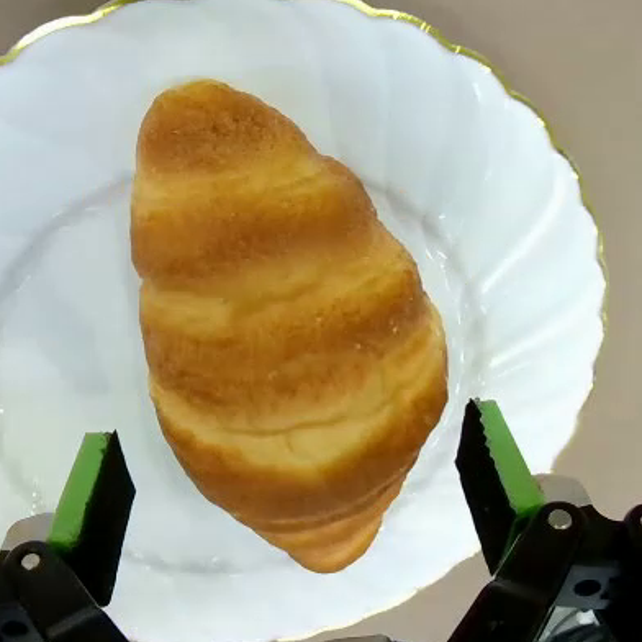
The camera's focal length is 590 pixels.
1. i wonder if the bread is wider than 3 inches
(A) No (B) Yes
(A)
